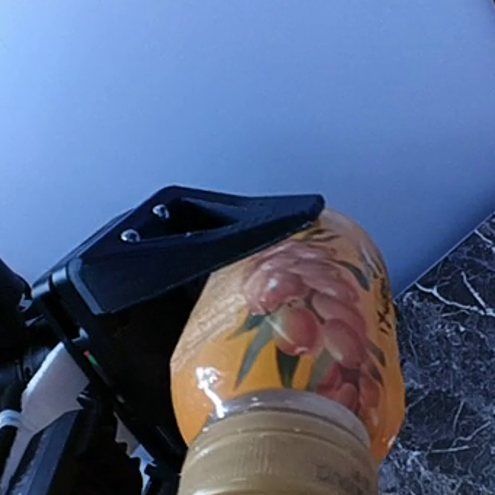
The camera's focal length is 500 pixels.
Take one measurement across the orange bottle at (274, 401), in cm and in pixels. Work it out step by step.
Physical span ≈ 5.8 cm
Edge pixels: (174, 404), (404, 398)
Span in the image = √((404 - 174)² + (404 - 398)²) = 230 px
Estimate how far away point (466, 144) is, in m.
0.709
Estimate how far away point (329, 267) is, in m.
0.129
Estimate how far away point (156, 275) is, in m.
0.149
